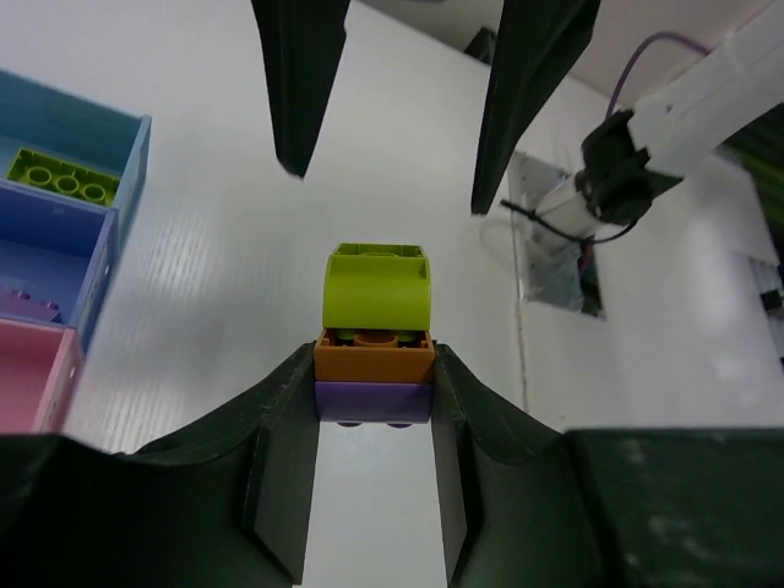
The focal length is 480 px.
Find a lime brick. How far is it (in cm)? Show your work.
Pixel: (376, 288)
Edge pixels: (325, 285), (430, 289)
Apparent size = √((430 − 325)² + (289 − 285)²) = 105 px
True size ≈ 3.2 cm
Distance = focal length × true size ÷ apparent size = 480 × 3.2 ÷ 105 = 14.6 cm
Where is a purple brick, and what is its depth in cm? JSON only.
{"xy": [374, 401], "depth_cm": 13.0}
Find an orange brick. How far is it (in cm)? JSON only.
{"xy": [374, 358], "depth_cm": 12.8}
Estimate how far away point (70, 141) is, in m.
0.330
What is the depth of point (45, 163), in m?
0.320
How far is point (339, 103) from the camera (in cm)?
49.5
